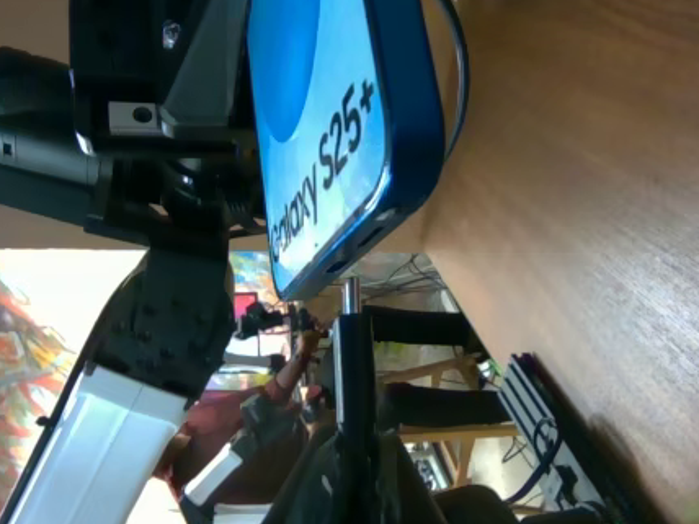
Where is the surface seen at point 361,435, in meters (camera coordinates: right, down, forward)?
(0.002, 0.028, 0.087)

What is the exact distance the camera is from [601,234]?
0.446m

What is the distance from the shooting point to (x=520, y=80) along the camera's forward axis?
0.565 metres

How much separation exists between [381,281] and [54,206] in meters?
2.093

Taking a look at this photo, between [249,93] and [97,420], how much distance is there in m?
0.186

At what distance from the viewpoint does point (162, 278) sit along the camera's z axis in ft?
0.809

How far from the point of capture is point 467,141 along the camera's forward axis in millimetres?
698

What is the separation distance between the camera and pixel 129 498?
0.283 meters

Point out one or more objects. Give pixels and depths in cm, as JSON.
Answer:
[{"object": "charger", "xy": [353, 333], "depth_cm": 10.2}]

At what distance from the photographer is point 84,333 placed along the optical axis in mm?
2285

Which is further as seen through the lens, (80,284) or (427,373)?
(80,284)

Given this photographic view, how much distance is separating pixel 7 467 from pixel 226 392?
1299mm

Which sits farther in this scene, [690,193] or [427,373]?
[427,373]

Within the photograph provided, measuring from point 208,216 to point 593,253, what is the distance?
0.347 meters

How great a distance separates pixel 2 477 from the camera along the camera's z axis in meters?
2.513

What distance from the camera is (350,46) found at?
0.071 metres

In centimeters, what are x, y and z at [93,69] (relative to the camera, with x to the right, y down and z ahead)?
(-8.2, -6.2, 17.1)

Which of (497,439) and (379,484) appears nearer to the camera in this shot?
(379,484)
